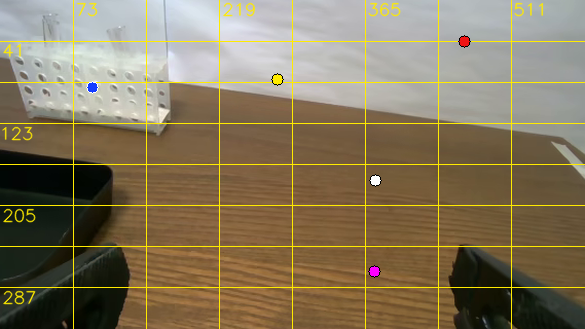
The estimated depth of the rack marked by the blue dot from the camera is 42.2 centimetres.
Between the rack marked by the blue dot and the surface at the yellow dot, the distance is 30.0 centimetres.
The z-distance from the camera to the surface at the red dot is 56.4 centimetres.
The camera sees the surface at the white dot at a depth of 44.7 centimetres.
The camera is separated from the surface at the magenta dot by 31.8 centimetres.
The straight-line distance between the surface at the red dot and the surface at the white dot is 31.4 centimetres.
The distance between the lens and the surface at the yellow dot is 60.9 centimetres.
